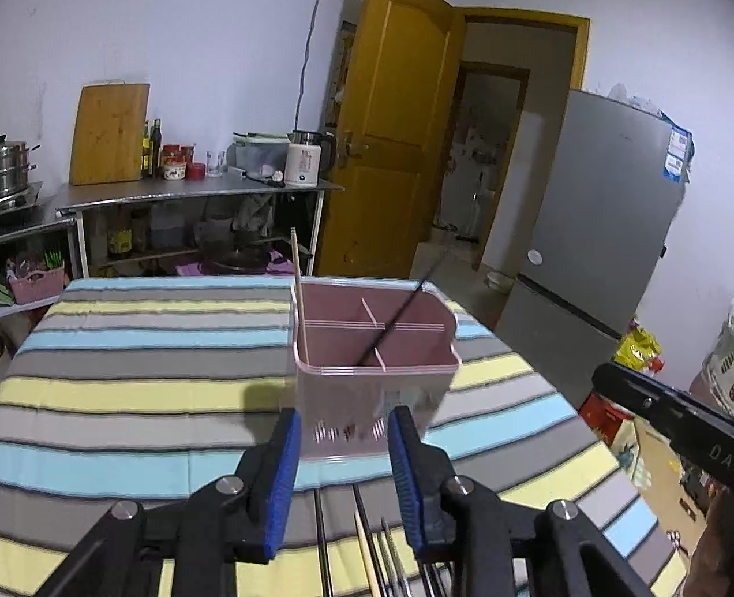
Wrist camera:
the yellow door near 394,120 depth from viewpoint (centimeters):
171
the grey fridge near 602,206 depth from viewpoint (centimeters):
100
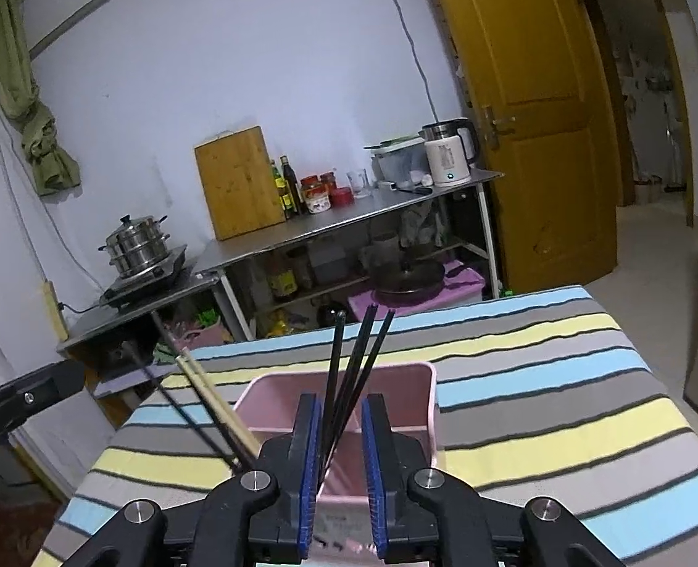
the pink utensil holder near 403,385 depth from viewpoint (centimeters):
27
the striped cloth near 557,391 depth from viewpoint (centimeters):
35
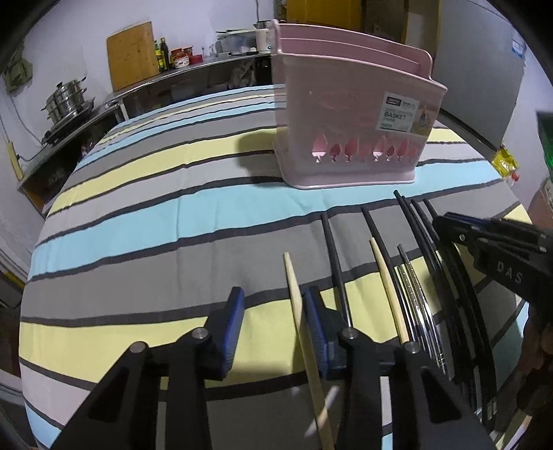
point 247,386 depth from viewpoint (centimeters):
9
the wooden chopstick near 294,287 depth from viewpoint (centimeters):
12
